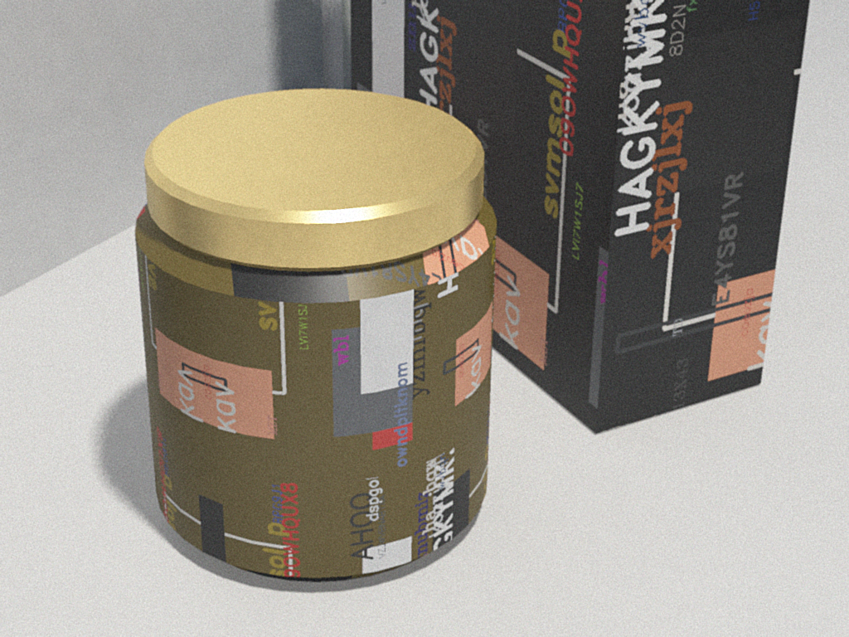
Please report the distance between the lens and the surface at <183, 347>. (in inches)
roughly 14.8 inches
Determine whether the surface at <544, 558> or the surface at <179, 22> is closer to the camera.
the surface at <544, 558>
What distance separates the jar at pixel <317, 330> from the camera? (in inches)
roughly 14.2 inches
